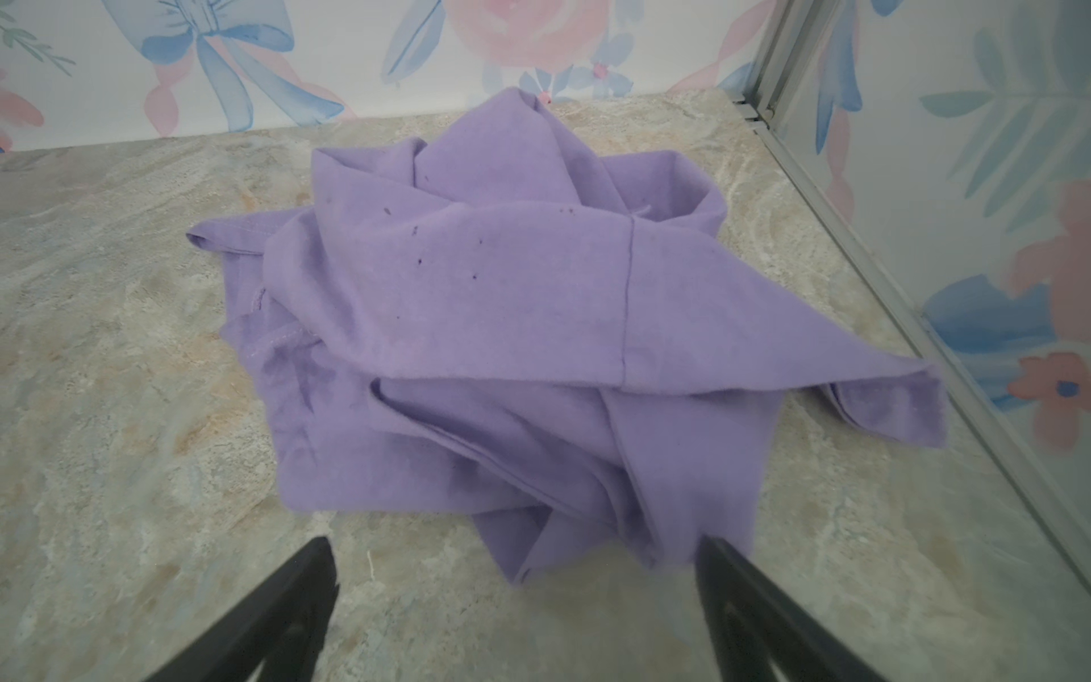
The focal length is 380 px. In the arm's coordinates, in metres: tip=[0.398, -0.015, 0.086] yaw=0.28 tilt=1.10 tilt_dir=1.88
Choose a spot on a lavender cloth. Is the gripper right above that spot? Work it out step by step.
Lavender cloth: at (502, 332)
Going straight down, the gripper lands at: (521, 589)
Offset right in the image ≈ -0.003 m
Offset up in the image ≈ 0.065 m
Image right, in the arm's axes = (cos(yaw), sin(yaw)) = (cos(0.28), sin(0.28)) = (0.961, 0.276)
Image up, in the arm's axes = (-sin(yaw), cos(yaw)) = (-0.276, 0.961)
Move = offset right × image right + offset up × image up = -0.003 × (0.961, 0.276) + 0.065 × (-0.276, 0.961) = (-0.021, 0.062) m
New position = tip + move = (0.398, -0.015) + (-0.021, 0.062) = (0.377, 0.047) m
Distance to move = √((-0.021)² + 0.062²) = 0.065 m
Lined up (within 0.02 m)? 0.065 ≥ 0.02, so no
